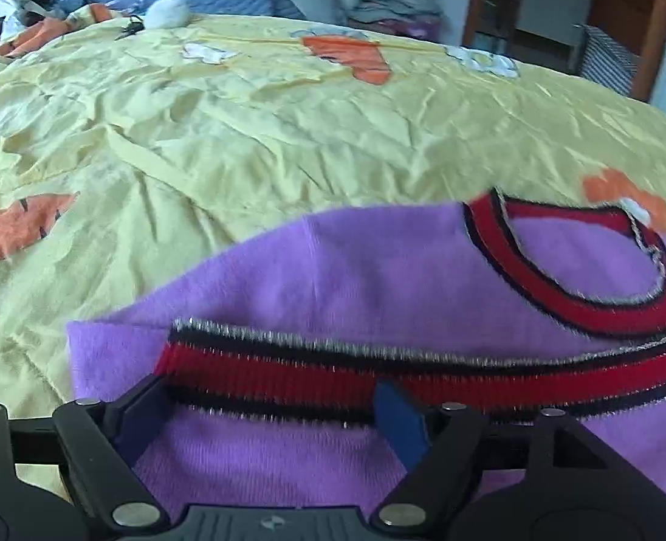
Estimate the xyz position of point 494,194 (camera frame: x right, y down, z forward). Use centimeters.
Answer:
(9.6, -4.4, 25.5)

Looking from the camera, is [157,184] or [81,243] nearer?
[81,243]

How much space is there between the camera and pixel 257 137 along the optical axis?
28.7 cm

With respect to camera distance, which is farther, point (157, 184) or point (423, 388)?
point (157, 184)

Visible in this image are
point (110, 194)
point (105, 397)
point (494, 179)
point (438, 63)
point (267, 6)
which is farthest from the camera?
point (267, 6)

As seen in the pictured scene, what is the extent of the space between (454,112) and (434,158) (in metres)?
0.103

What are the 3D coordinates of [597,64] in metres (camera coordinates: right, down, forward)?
(1.107, -0.830, 1.491)

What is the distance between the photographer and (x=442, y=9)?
6.424 feet

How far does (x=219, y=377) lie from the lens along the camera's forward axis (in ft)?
0.496

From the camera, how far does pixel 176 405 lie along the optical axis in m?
0.143

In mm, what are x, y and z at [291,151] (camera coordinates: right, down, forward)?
(-24, -74, 275)

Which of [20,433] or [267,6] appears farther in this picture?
[267,6]

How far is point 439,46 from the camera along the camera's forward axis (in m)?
0.532

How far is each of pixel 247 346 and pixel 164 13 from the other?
0.501 metres

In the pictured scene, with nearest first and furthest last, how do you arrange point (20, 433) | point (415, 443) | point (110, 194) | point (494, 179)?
1. point (20, 433)
2. point (415, 443)
3. point (110, 194)
4. point (494, 179)

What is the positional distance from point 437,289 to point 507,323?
3.6 cm

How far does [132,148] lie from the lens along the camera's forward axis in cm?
26.5

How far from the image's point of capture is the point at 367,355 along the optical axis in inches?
6.53

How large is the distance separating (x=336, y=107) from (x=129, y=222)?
0.198m

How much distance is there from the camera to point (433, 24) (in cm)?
176.2

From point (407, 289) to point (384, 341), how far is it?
3.1 cm

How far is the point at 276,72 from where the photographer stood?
39.0cm

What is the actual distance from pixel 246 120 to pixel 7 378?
9.08 inches
